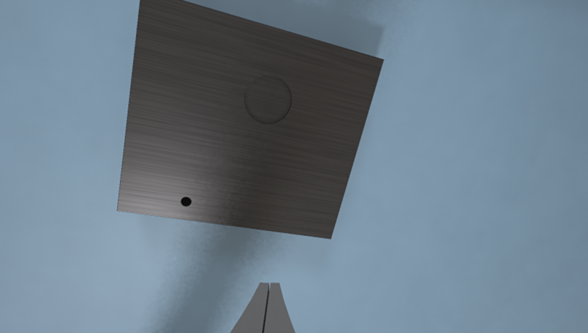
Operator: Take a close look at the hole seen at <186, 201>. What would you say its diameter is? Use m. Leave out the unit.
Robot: 0.009
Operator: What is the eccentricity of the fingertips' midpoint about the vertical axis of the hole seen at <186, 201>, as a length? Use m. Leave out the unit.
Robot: 0.056
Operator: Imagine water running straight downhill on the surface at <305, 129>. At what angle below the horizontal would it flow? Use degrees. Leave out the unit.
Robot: 0
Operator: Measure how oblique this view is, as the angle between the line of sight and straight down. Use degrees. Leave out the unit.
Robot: 19
